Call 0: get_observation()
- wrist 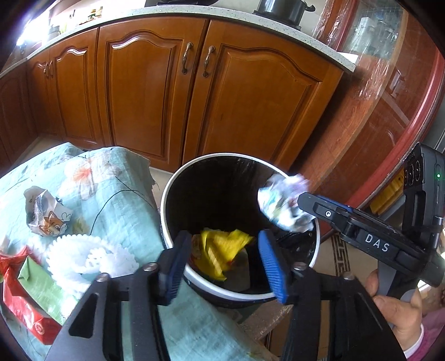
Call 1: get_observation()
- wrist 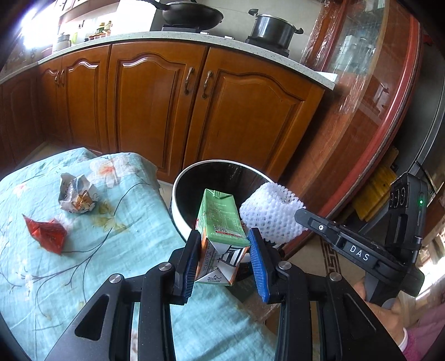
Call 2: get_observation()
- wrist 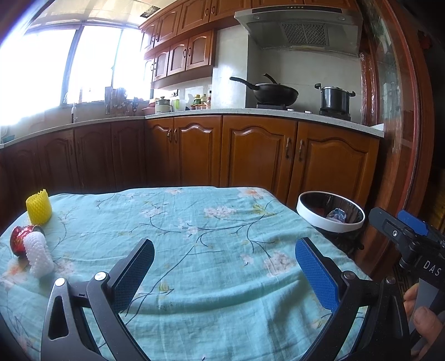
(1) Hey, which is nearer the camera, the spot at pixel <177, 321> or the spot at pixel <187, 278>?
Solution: the spot at pixel <177, 321>
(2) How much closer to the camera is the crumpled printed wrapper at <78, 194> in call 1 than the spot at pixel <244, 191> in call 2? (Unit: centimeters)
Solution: 35.5 cm
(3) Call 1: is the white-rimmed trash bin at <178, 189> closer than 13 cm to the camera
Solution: nope
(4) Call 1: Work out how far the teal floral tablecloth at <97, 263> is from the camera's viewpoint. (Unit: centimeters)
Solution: 15.6 cm
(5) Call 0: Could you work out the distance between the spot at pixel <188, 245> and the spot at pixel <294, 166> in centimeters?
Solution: 76.3 cm
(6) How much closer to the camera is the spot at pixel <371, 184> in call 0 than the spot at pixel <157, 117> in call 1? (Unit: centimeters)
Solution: 36.6 cm
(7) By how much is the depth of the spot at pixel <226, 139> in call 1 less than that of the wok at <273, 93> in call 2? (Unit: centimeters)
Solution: 25.2 cm
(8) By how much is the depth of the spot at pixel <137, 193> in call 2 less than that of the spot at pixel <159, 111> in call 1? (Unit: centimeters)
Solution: 15.7 cm
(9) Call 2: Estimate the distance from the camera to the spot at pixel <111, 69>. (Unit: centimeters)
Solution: 137.9 cm
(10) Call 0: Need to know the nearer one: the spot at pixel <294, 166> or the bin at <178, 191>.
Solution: the bin at <178, 191>
